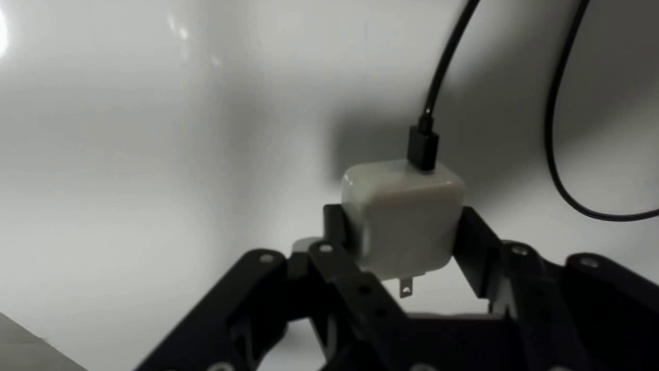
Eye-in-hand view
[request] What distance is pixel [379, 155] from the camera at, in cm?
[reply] 20.9 centimeters
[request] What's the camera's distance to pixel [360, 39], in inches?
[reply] 7.0 inches
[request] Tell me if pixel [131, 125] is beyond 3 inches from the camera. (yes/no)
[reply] yes
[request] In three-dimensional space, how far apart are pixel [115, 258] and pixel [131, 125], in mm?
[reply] 74 millimeters
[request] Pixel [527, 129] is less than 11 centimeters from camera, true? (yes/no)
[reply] no
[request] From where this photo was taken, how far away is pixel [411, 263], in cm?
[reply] 15.9 centimeters
